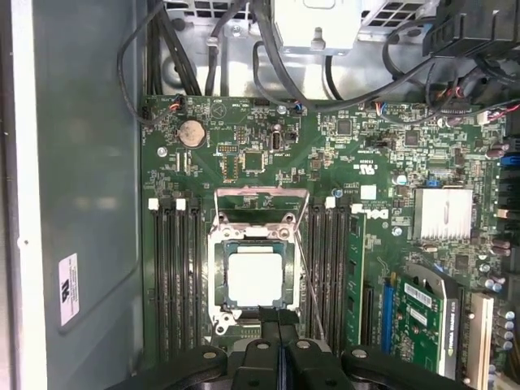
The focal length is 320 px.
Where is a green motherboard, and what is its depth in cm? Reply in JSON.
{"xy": [345, 175], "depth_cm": 27.0}
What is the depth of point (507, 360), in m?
0.294
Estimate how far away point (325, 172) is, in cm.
26.9
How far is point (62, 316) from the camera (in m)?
0.146
